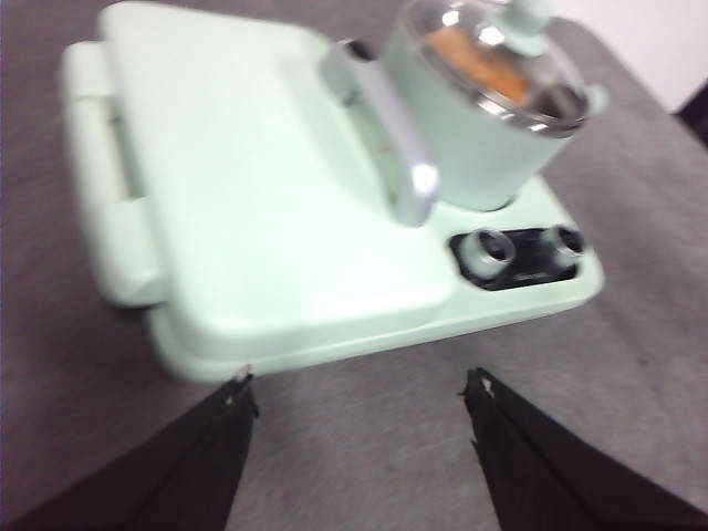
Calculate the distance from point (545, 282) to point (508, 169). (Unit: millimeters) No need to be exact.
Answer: approx 89 millimeters
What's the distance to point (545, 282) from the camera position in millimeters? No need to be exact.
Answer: Somewhere near 378 millimeters.
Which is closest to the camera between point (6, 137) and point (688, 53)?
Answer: Going with point (6, 137).
